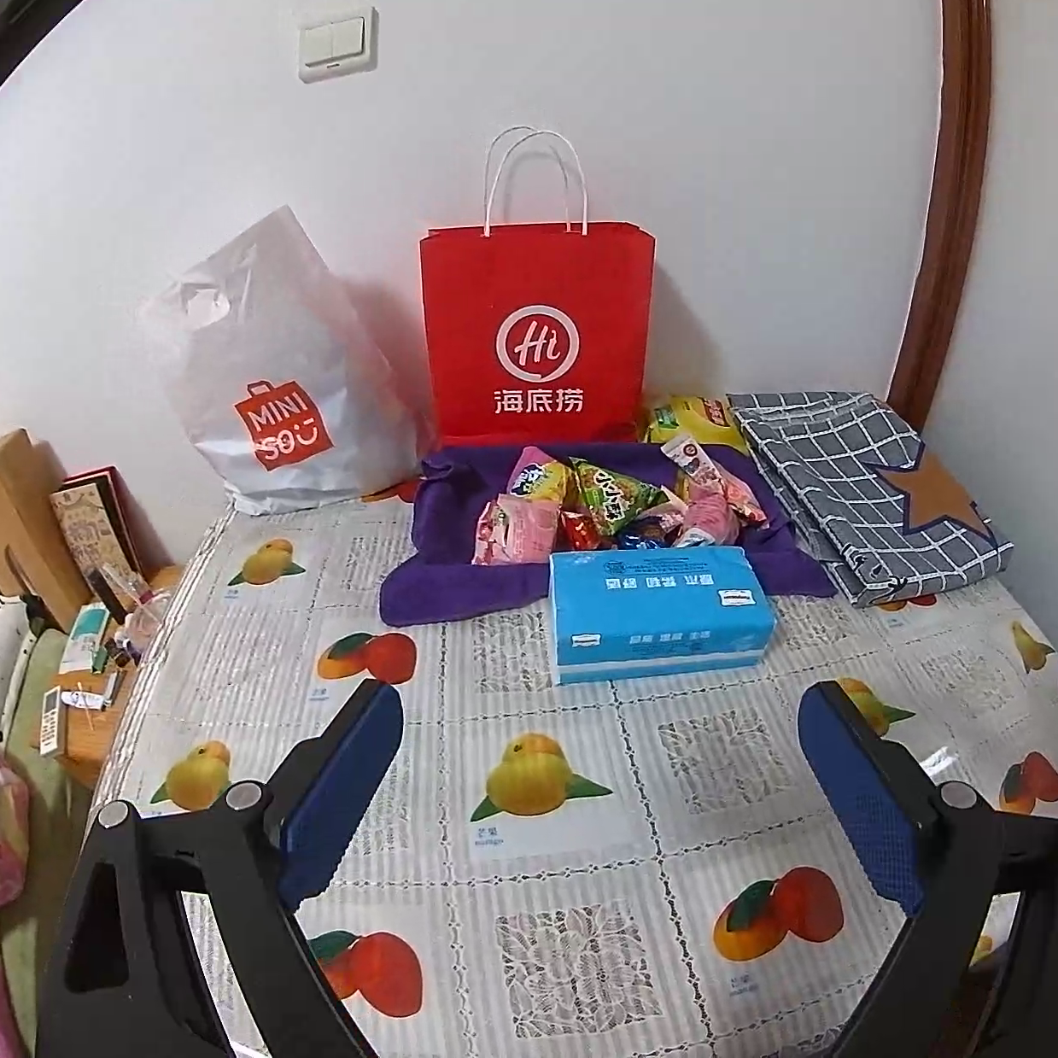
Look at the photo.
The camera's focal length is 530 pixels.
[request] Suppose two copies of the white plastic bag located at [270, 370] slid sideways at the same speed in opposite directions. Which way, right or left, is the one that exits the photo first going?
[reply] Left
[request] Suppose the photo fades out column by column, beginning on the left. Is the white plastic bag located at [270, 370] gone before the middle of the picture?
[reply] Yes
